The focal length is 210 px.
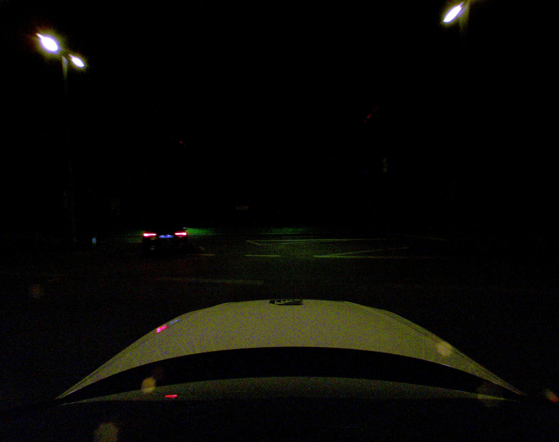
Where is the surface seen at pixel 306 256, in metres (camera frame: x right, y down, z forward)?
(0.96, 1.51, 8.71)

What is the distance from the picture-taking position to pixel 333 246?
1179cm

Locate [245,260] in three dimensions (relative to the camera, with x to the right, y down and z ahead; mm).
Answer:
(-1469, 1541, 8049)

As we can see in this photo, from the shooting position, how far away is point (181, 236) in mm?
9093

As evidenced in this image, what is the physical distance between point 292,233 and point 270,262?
48.5 feet

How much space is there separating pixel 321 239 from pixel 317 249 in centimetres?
494

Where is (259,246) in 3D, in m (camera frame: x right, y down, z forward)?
(-1.39, 1.54, 12.08)

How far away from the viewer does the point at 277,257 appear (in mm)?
8531

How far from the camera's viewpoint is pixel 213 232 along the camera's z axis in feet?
76.3

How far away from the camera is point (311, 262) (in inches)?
293

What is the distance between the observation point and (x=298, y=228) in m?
23.2

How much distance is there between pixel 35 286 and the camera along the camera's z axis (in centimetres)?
523

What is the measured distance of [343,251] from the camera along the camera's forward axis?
9695 millimetres

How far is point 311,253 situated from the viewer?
31.1 ft
